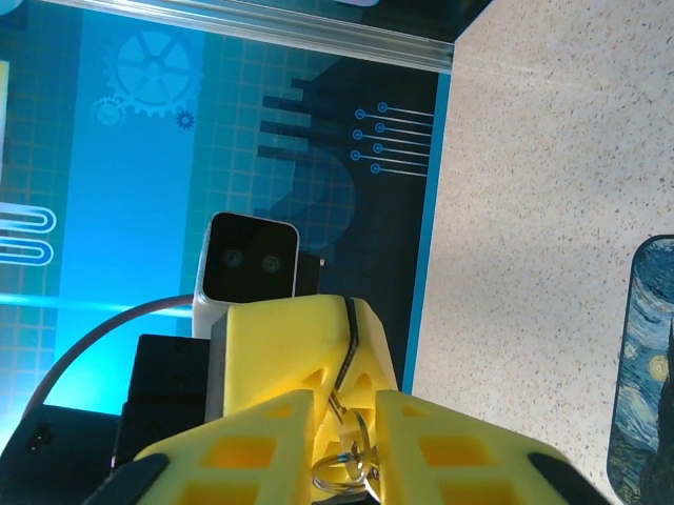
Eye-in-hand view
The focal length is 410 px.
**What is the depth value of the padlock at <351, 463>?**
The padlock at <351, 463> sits 107 millimetres from the camera.

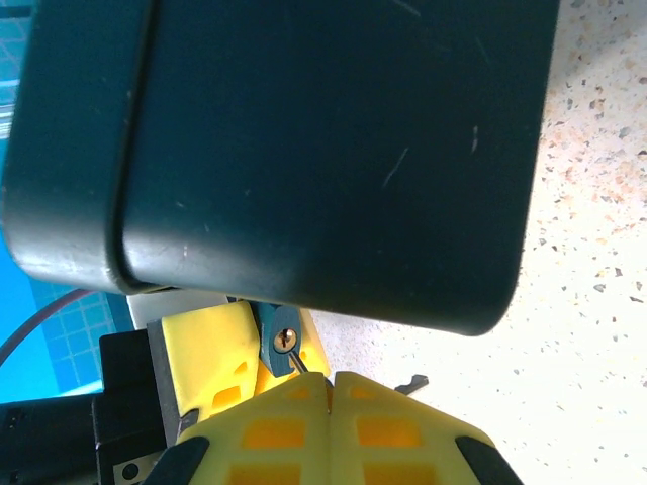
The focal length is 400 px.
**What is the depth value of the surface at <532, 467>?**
The surface at <532, 467> sits 202 millimetres from the camera.

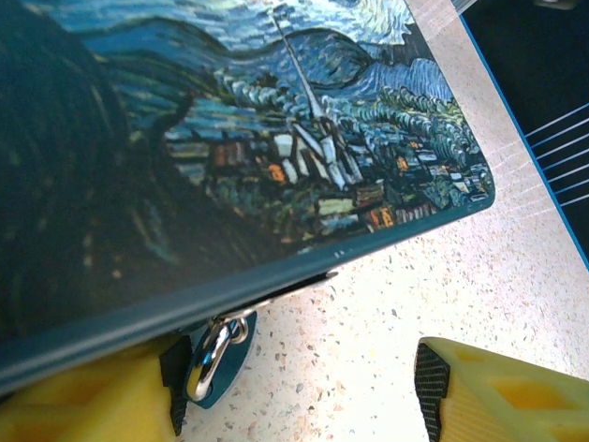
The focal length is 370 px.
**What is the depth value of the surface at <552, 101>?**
The surface at <552, 101> sits 502 millimetres from the camera.

